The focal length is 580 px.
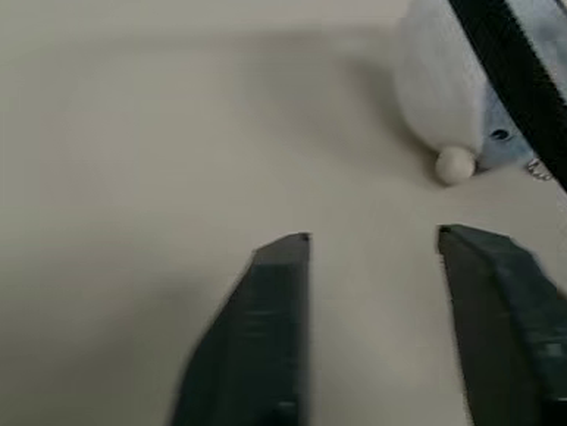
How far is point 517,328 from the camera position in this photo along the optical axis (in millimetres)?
69

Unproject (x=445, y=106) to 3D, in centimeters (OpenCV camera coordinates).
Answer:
(6.1, -3.9, 21.1)

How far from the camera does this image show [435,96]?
0.21 metres

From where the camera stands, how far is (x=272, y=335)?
71 mm

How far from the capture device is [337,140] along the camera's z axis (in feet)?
0.75

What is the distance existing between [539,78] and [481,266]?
0.098ft

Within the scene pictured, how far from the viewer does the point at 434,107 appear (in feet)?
0.71

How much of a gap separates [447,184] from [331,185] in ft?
0.16

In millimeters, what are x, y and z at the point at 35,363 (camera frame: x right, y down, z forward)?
(-57, 35, 138)

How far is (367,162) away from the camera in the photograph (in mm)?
222

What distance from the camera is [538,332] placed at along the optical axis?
0.07 metres

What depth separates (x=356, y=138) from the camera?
232mm

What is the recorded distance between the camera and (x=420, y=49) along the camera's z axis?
0.718ft

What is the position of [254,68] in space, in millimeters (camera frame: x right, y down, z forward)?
(-12, -63, 253)
